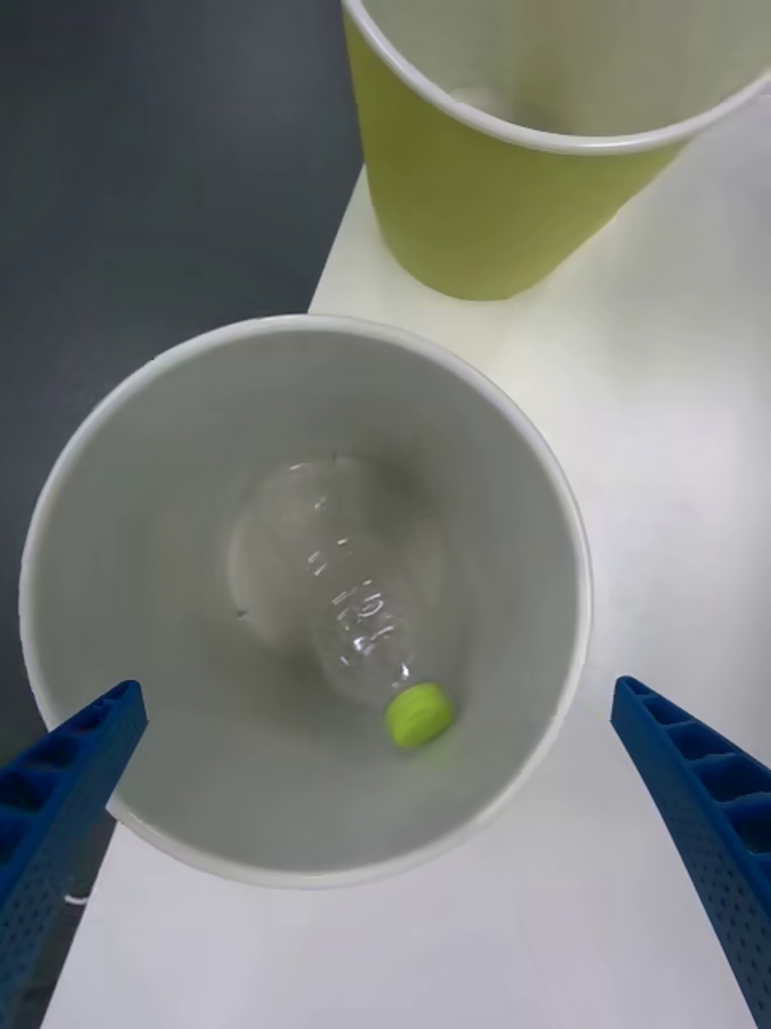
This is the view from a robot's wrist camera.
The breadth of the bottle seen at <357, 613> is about 8cm.
